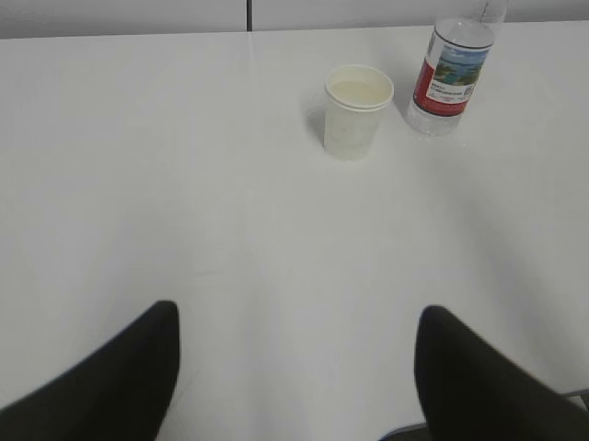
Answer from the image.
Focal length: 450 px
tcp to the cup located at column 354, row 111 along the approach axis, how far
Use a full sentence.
In the gripper's forward direction, the gap from the tips to the cup located at column 354, row 111 measures 0.349 meters.
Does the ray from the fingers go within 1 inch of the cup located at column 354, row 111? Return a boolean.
false
